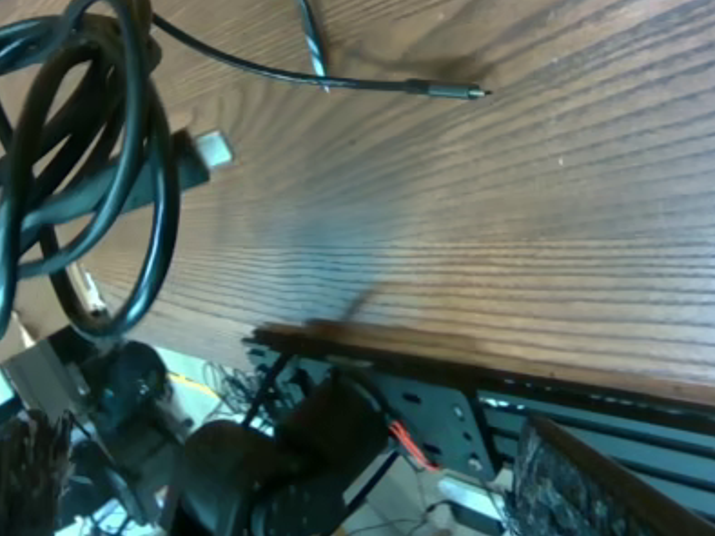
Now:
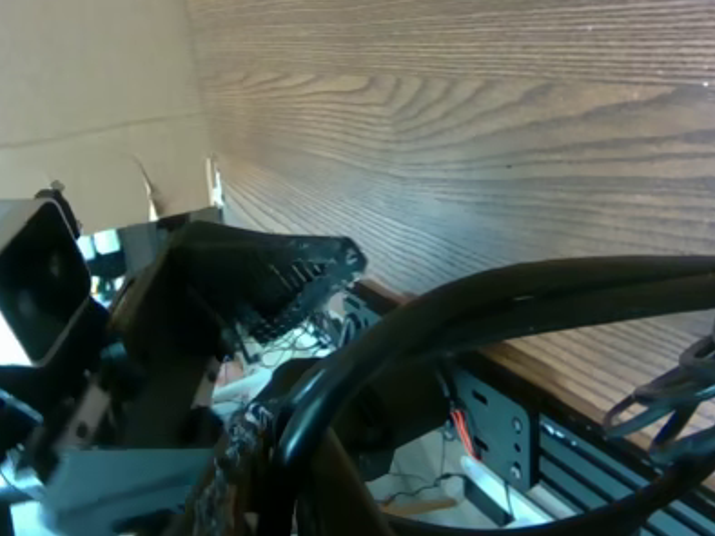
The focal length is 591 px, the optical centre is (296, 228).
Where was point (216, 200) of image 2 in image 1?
[95, 303]
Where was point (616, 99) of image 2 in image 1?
[424, 28]
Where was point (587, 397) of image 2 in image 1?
[513, 352]
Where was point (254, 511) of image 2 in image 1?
on the gripper
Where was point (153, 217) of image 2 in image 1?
[28, 342]
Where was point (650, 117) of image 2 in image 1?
[462, 32]
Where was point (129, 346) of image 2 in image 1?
moved
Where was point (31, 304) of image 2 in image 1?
moved
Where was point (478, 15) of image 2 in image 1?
[269, 0]
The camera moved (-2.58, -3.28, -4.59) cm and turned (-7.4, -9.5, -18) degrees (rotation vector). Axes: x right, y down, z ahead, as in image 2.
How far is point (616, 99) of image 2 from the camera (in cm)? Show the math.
Match in image 1: (424, 28)
Lens distortion: small
Corrected for the turn = (424, 28) rotated by (7.4, 9.5, 18) degrees = (616, -3)
Shift in y = -3 - 99 = -102 px
Pixels from centre = -3 - 228 = -231 px
Depth = (focal length × move down - pixels from centre × move ahead) / shift = (591 × (-3.28) - (-231) × (-4.59)) / (-102) = (-1938.48 - 1060.29) / (-102) = -2998.77 / (-102) = 29.4 cm
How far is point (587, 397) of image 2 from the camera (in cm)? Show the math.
Match in image 1: (513, 352)
Lens distortion: small
Corrected for the turn = (513, 352) rotated by (7.4, 9.5, 18) degrees = (582, 360)
Shift in y = 360 - 397 = -37 px
Pixels from centre = 360 - 228 = 132 px
Depth = (focal length × move down - pixels from centre × move ahead) / shift = (591 × (-3.28) - 132 × (-4.59)) / (-37) = (-1938.48 - (-605.88)) / (-37) = -1332.6 / (-37) = 36.0 cm
